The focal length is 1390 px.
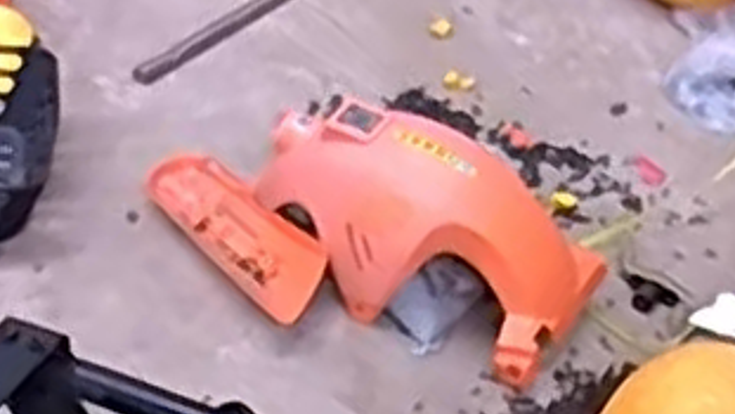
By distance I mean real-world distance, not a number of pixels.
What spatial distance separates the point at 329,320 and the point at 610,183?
603 millimetres

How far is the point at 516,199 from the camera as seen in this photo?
1.73m

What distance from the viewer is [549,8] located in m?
2.67

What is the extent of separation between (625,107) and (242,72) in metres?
0.65

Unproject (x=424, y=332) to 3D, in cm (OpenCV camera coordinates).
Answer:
(7.2, 16.0, 176.9)

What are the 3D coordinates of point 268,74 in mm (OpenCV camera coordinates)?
(-166, -219, 2326)

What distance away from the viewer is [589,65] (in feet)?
8.13

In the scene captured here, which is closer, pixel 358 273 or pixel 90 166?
pixel 358 273

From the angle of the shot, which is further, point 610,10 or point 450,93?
point 610,10

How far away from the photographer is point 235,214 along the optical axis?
6.242ft

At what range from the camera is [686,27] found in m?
2.63

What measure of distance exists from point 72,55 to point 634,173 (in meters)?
0.92

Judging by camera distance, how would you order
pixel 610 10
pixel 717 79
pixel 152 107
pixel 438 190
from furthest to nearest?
pixel 610 10 → pixel 717 79 → pixel 152 107 → pixel 438 190

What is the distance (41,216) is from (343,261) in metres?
0.44

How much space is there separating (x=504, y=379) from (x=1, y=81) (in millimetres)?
912

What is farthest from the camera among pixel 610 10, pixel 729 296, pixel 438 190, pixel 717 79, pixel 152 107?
pixel 610 10

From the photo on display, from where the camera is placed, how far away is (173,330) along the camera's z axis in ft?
5.71

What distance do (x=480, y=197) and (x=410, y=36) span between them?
84.8 centimetres

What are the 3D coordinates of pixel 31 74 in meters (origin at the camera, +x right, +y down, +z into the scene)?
(-0.486, -0.192, 2.010)

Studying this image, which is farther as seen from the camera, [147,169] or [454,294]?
[147,169]

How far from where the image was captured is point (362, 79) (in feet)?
7.69

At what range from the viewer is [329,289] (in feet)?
5.87

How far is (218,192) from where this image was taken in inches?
75.93
